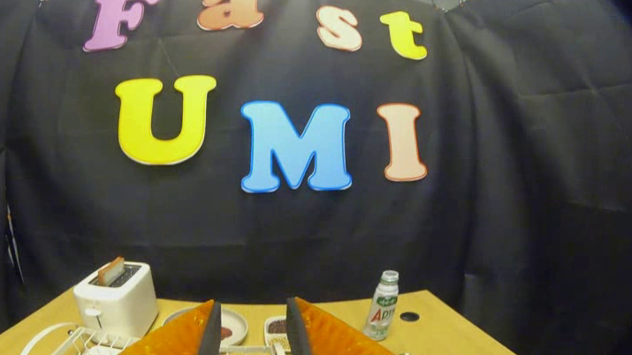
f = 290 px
depth from camera for the small dish @ (276, 327)
Answer:
58.1 cm
I'd like to know how much farther point (310, 79) is than the white toaster @ (117, 299) from where the camera is.
Answer:
53.1 cm
i need the depth for point (369, 7)
Answer:
100.1 cm
Estimate the real-world distance between the white toaster @ (117, 299) and point (106, 341).
Answer:
12.1 cm
quick check: point (37, 87) or point (106, 341) closer to cam?
Answer:
Point (106, 341)
Depth estimate for point (476, 283), please.
Answer:
90.5 cm
What's the range from the camera to point (215, 65)?
Answer:
82.3 cm
Need depth of point (228, 162) from the camera.
Answer:
81.3 cm
